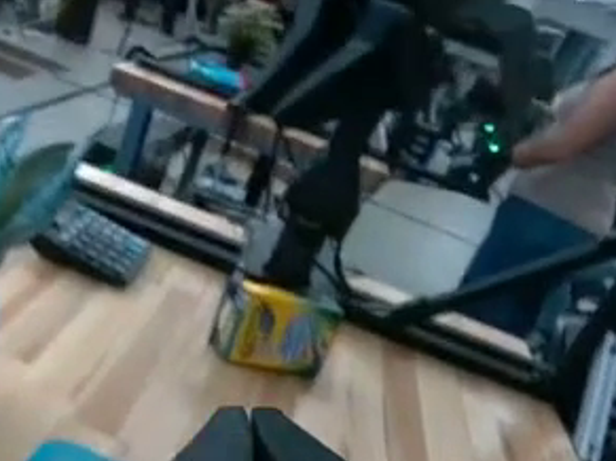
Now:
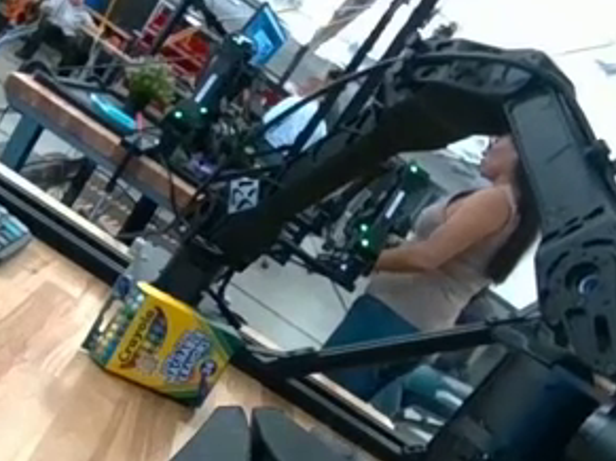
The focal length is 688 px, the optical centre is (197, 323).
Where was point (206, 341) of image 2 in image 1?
[311, 321]
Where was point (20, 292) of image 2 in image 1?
[149, 306]
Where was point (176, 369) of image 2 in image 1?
[290, 349]
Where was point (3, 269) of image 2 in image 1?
[132, 287]
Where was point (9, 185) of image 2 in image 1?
[127, 202]
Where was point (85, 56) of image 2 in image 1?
[185, 1]
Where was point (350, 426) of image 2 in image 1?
[477, 362]
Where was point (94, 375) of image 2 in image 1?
[220, 368]
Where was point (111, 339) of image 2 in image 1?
[229, 335]
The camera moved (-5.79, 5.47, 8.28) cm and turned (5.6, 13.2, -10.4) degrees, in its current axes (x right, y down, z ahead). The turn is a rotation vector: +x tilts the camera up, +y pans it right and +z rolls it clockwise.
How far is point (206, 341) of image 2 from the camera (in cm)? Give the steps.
Match in image 1: (311, 321)
Lens distortion: small
Without the rotation = (311, 321) rotated by (-5.6, -13.2, 10.4) degrees = (145, 394)
Disparity in x = 145 - 206 = -61 px
Pixels from centre = 145 - 197 = -52 px
Depth = (focal length * move right - pixels from centre * move ahead) / disparity = (688 * (-5.79) - (-52) * 8.28) / (-61) = (-3983.52 - (-430.56)) / (-61) = -3552.96 / (-61) = 58.2 cm
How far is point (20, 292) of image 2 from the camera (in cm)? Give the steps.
Match in image 1: (149, 306)
Lens distortion: small
Without the rotation = (149, 306) rotated by (-5.6, -13.2, 10.4) degrees = (-17, 350)
Disparity in y = 350 - 292 = 58 px
Pixels from centre = 350 - 323 = 27 px
Depth = (focal length * move down - pixels from centre * move ahead) / disparity = (688 * 5.47 - 27 * 8.28) / 58 = (3763.36 - 223.56) / 58 = 3539.8 / 58 = 61.0 cm
